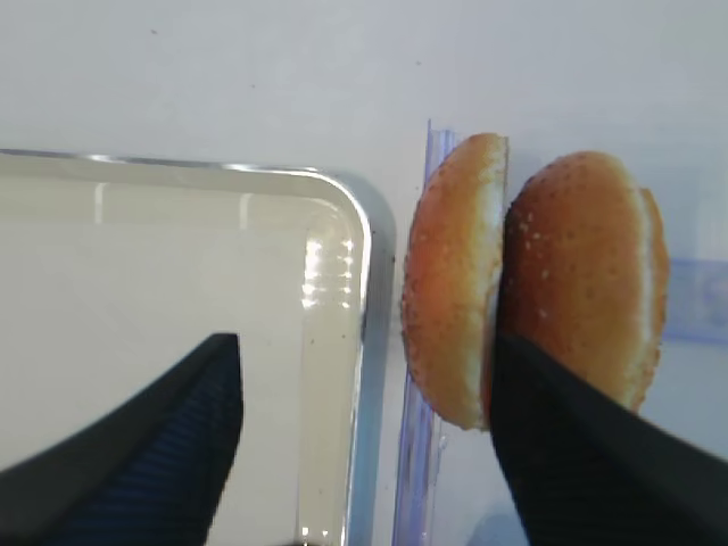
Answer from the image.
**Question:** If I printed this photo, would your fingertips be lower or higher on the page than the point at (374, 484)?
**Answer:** Higher.

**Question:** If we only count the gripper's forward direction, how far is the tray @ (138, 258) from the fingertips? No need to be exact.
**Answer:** About 6 in.

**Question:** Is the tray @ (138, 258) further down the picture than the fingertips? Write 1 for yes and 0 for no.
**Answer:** 0.

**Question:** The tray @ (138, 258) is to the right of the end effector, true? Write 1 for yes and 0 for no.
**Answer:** 0

